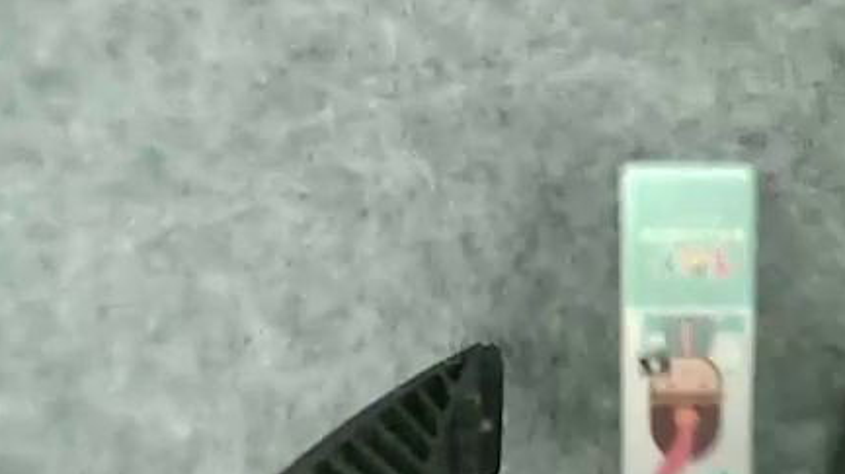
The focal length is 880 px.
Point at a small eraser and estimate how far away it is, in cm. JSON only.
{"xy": [687, 213], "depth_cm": 11.4}
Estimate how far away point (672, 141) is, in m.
0.124
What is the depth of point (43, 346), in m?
0.129
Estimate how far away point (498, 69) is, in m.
0.123
